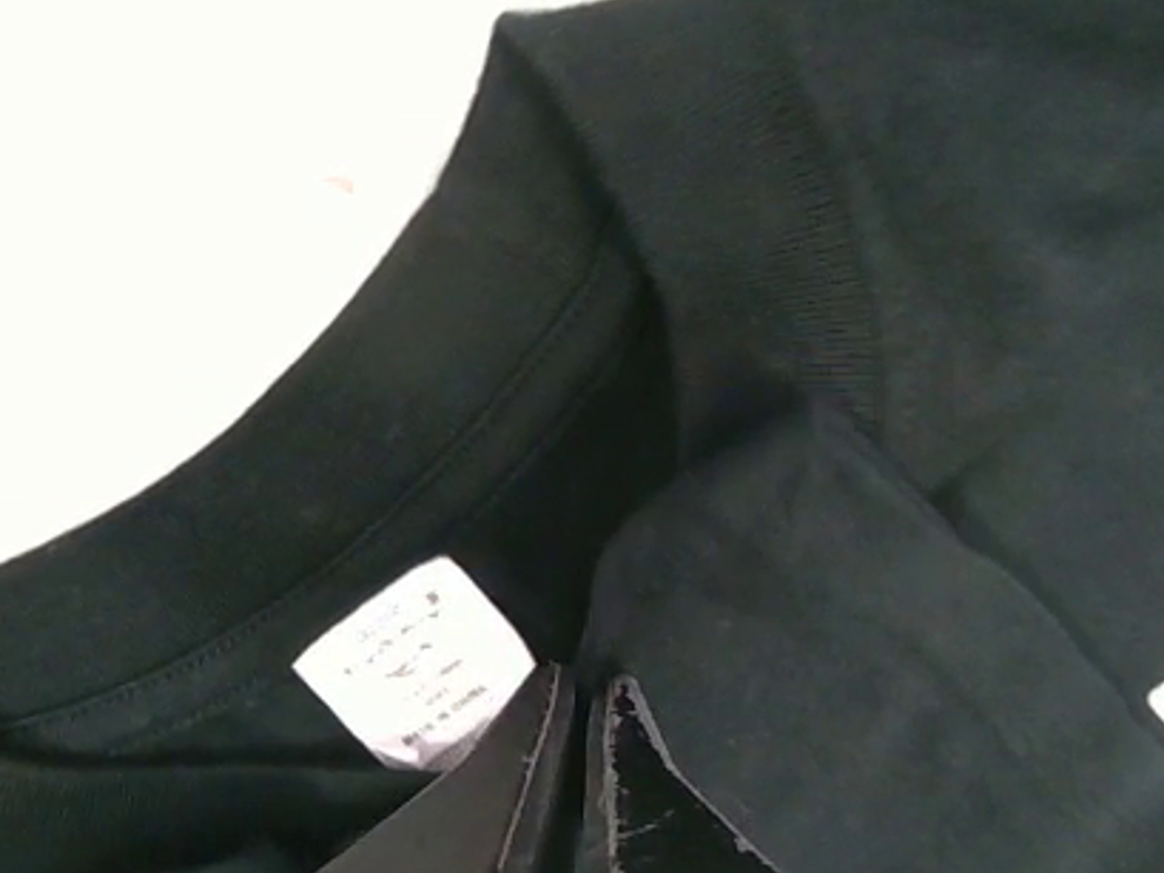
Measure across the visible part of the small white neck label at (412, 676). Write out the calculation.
Actual span ≈ 3.0 cm
Edge pixels: (352, 733), (491, 603)
Apparent span = √((491 − 352)² + (733 − 603)²) = 190 px
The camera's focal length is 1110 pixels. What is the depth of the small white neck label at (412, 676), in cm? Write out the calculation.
Depth = focal length × actual span / apparent span = 1110 × 3.0 / 190 = 17.5 cm
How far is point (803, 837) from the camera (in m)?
0.182
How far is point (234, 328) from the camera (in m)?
0.146
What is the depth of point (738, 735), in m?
0.174
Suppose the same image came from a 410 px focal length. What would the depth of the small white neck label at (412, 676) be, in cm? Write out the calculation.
Depth = focal length × actual span / apparent span = 410 × 3.0 / 190 = 6.5 cm
